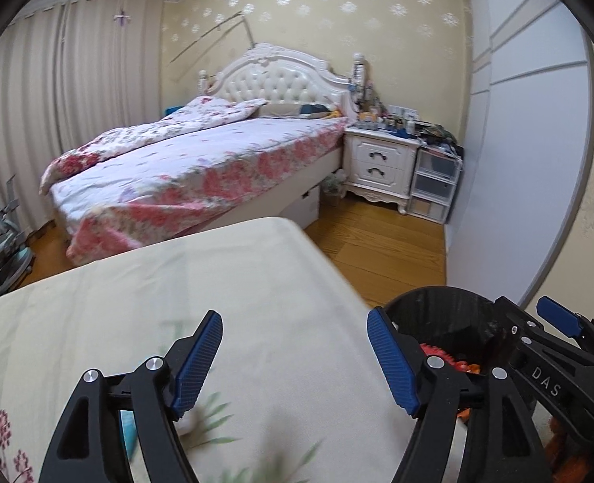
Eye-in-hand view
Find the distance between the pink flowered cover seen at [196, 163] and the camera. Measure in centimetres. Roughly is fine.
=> 67
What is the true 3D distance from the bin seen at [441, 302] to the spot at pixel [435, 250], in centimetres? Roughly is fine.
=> 121
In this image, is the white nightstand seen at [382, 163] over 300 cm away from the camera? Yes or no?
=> No
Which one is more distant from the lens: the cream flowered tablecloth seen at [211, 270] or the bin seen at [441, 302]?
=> bin
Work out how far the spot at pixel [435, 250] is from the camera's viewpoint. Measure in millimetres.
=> 1336
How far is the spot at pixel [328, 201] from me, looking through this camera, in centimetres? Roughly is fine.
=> 173
